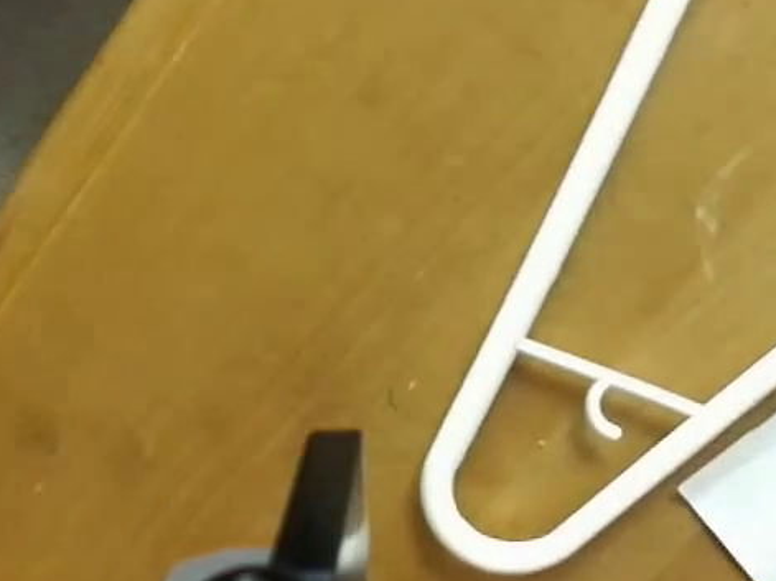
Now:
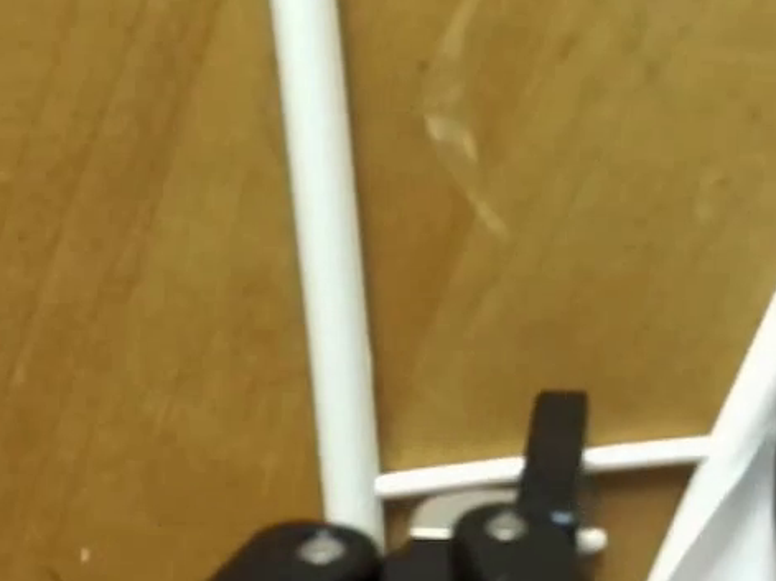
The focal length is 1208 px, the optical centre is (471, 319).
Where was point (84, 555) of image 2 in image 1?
[411, 384]
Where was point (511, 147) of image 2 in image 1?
[735, 234]
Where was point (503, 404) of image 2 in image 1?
[675, 370]
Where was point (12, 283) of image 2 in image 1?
[439, 222]
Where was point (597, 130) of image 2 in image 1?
out of view
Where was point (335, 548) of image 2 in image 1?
on the gripper
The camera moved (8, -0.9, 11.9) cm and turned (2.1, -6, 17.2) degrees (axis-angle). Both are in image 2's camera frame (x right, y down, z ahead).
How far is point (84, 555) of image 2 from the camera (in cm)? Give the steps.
Same point in image 1: (411, 384)
Lens distortion: small
Without the rotation = (411, 384) rotated by (-2.1, 6, -17.2) degrees = (564, 424)
Disparity in x = 564 − 84 = 480 px
Pixels from centre = 564 − 471 = 93 px
Depth = (focal length × move right − pixels from centre × move ahead) ÷ disparity = (1208 × 8 − 93 × 11.9) ÷ 480 = (9664 − 1106.7) ÷ 480 = 8557.3 ÷ 480 = 17.8 cm
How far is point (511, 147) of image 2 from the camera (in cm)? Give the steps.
Same point in image 1: (735, 234)
Lens distortion: small
Without the rotation = (735, 234) rotated by (-2.1, 6, -17.2) degrees = (836, 181)
Disparity in x = 836 − 511 = 325 px
Pixels from centre = 836 − 471 = 365 px
Depth = (focal length × move right − pixels from centre × move ahead) ÷ disparity = (1208 × 8 − 365 × 11.9) ÷ 325 = (9664 − 4343.5) ÷ 325 = 5320.5 ÷ 325 = 16.4 cm
